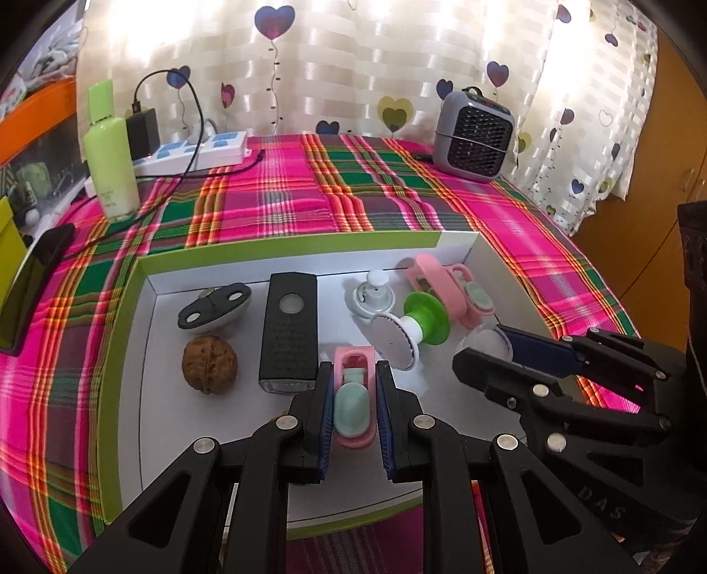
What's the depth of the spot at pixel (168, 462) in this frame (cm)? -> 9.2
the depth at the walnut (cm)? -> 10.9
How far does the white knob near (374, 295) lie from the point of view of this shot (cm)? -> 15.5
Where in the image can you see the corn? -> no corn in view
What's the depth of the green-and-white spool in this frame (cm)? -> 13.0
